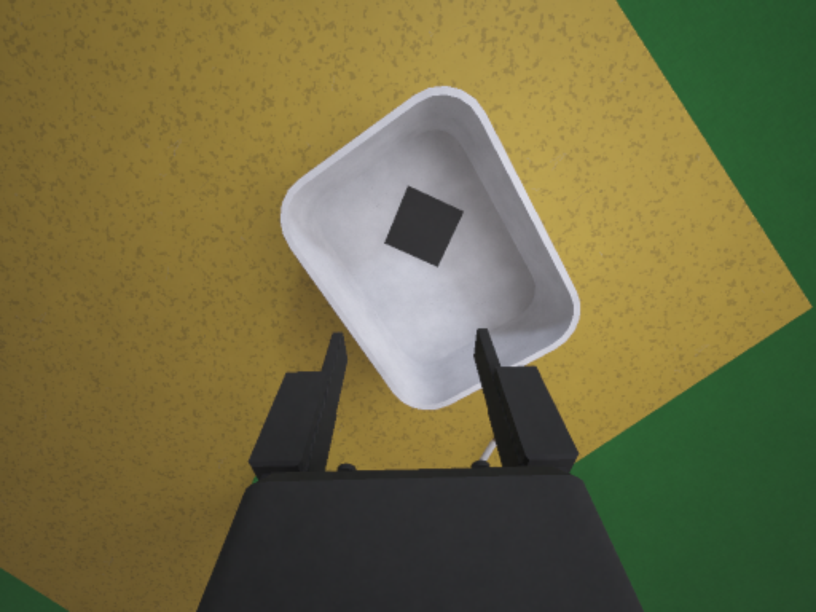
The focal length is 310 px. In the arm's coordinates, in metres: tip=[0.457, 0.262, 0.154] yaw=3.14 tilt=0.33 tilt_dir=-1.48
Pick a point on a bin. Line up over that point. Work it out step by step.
Bin: pixel (413, 286)
Where the gripper would land: (414, 274)
Offset right in the image ≈ -0.002 m
Offset up in the image ≈ -0.012 m
Image right, in the arm's axes = (cos(yaw), sin(yaw)) = (cos(3.14), sin(3.14)) = (-1.000, 0.002)
Image up, in the arm's axes = (-sin(yaw), cos(yaw)) = (-0.002, -1.000)
Move = offset right × image right + offset up × image up = -0.002 × (-1.000, 0.002) + (-0.012) × (-0.002, -1.000) = (0.002, 0.012) m
New position = tip + move = (0.457, 0.262) + (0.002, 0.012) = (0.459, 0.274) m
Length of the move = √(0.002² + 0.012²) = 0.012 m
Lined up before the move (within 0.02 m)? 0.012 < 0.02, so yes
